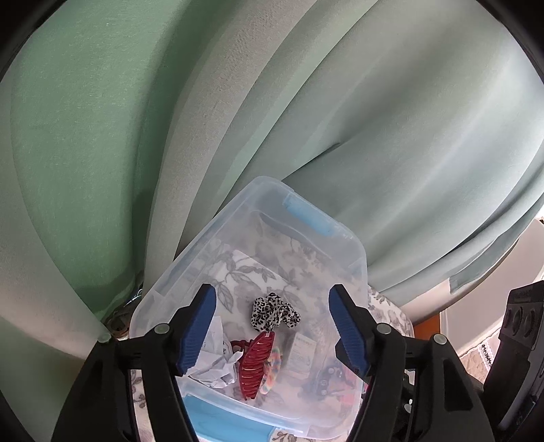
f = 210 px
Please report the distance between the lens and the spot at pixel (299, 356).
A: 12 inches B: 7 inches
A
What's the distance to the container at (211, 231) from the camera position?
A: 2 inches B: 8 inches C: 4 inches
B
Quick one: how much further out is the spot at pixel (400, 284) than the spot at pixel (187, 199)?
A: 18 inches B: 11 inches C: 7 inches D: 4 inches
B
Tell me how far into the scene the spot at pixel (256, 63) sits, measured from the camera.
A: 5 inches B: 3 inches
A
Find the distance between the spot at pixel (192, 351) and the camera.
A: 1 inch B: 5 inches C: 2 inches D: 3 inches
D
How far away from the viewer does the spot at pixel (214, 391) sit?
A: 4 inches B: 1 inch C: 2 inches
A
